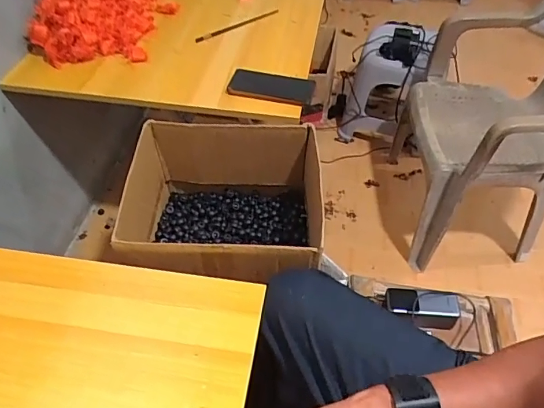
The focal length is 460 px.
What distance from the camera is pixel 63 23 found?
0.90 m

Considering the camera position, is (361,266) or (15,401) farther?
(361,266)

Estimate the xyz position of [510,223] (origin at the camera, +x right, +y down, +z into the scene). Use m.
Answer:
(0.729, 0.059, 1.403)

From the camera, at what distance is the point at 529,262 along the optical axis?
1.23m

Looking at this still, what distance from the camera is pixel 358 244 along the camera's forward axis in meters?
1.29

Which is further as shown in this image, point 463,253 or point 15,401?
point 463,253

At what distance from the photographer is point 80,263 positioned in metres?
0.62

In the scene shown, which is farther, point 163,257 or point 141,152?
point 141,152

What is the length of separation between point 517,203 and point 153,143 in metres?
1.11

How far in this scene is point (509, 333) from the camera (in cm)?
82.7

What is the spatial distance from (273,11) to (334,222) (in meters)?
0.59

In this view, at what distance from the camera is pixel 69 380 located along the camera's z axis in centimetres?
51.6

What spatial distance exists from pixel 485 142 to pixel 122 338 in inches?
29.34

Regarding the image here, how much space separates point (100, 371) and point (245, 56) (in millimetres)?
862

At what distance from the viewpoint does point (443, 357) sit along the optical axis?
0.51 m

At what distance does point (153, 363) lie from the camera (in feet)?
1.73

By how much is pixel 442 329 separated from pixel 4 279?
73.5cm

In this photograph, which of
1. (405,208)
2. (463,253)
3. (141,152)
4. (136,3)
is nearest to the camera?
(141,152)

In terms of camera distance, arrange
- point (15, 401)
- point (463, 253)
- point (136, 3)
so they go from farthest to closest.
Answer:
point (463, 253), point (136, 3), point (15, 401)

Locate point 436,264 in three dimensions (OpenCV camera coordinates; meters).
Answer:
(0.445, 0.164, 1.246)

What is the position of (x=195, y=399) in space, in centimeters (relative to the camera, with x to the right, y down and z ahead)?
(-8.4, 21.4, 50.5)

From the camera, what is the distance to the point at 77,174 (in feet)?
4.76

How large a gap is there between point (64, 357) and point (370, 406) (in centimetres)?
36.1
